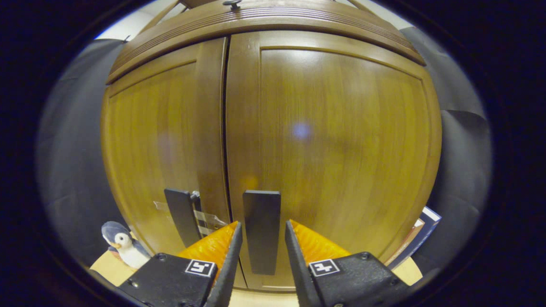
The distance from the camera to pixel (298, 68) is 5in.
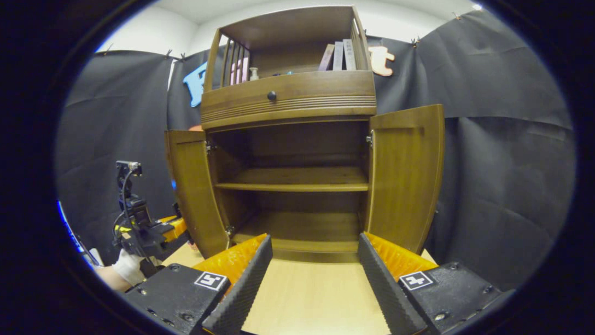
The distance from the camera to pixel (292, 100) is 18in.
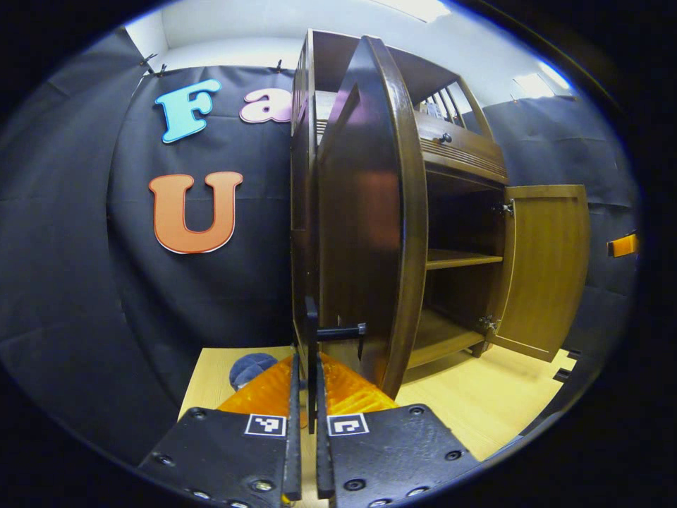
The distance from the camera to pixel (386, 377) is 5in.
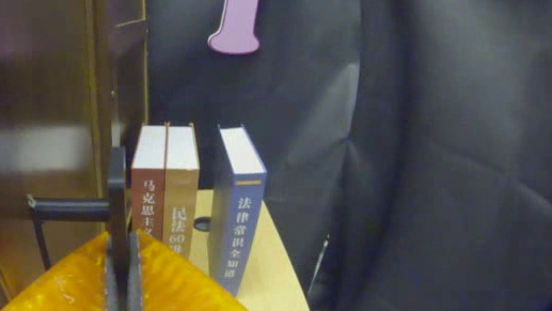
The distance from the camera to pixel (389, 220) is 33in.
